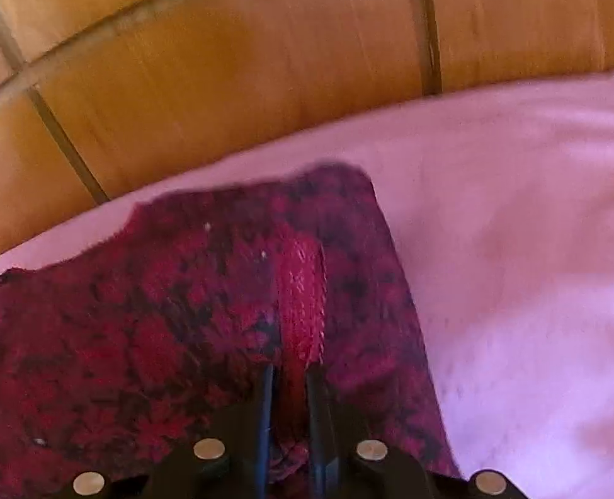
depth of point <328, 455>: 7 cm
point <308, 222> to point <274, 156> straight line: 20 cm
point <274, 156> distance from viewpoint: 35 cm
